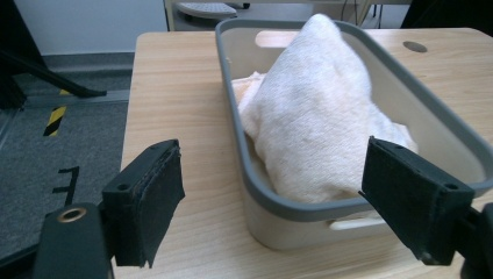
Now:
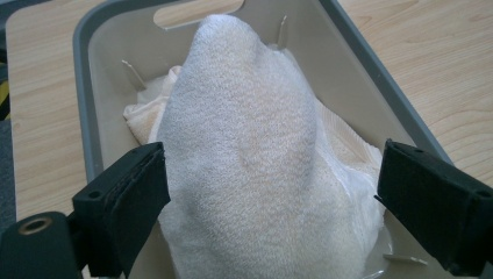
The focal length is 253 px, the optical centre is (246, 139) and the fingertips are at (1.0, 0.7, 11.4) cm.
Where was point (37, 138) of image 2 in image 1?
[147, 98]
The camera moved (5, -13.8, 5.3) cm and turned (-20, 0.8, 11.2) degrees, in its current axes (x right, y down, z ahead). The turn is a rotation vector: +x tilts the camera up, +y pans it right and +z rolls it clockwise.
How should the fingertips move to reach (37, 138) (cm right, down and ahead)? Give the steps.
Match in image 1: (147, 98)
Lens distortion: small
With the camera's turn undone = (147, 98) rotated by (20, -0.8, -11.2) degrees = (115, 22)
Parallax in y = 22 - 138 = -116 px
Pixels from centre = 22 - 139 = -117 px
Depth = (focal length × move down - pixels from centre × move ahead) / parallax = (253 × (-13.8) - (-117) × 5.3) / (-116) = (-3491.4 - (-620.1)) / (-116) = -2871.3 / (-116) = 24.8 cm
Right of the camera ≈ -20.7 cm
Down from the camera ≈ -0.1 cm
Offset = (right, down, depth) - fingertips = (-20.7, -0.1, 24.8) - (1.0, 0.7, 11.4) = (-21.7, -0.8, 13.4) cm
Between the fingers? no
